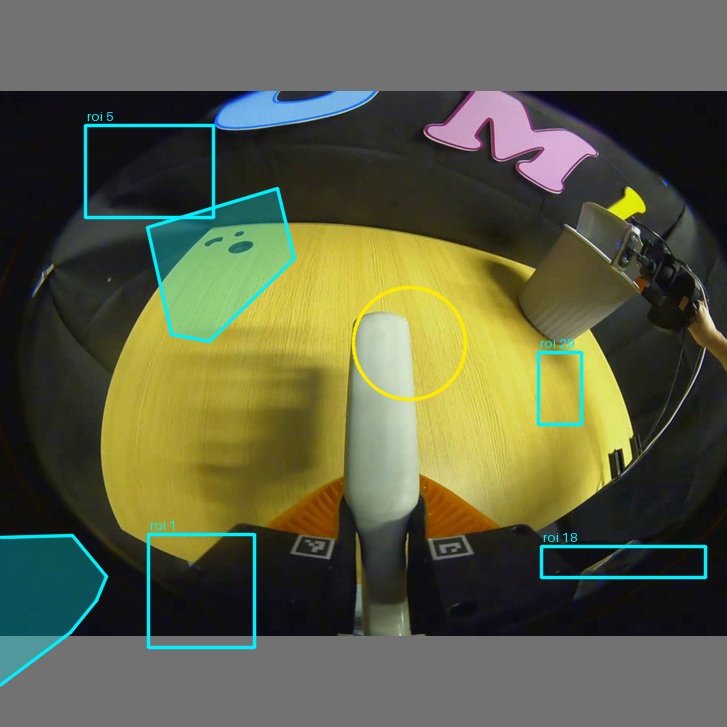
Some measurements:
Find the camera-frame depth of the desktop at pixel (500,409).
30.9 cm from the camera.
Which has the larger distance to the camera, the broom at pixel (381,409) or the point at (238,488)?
Farther: the point at (238,488)
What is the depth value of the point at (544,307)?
About 38.6 cm from the camera.
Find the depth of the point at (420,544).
Maybe 6.5 cm.
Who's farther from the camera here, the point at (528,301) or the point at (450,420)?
It's the point at (528,301).
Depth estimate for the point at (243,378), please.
It's roughly 27.6 cm from the lens.
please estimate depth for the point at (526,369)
That's 36.2 cm.
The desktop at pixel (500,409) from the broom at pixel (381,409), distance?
It comes to 27.7 cm.
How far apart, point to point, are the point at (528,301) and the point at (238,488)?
My estimate is 62.8 cm.
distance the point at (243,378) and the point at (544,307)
55.7 cm or so.
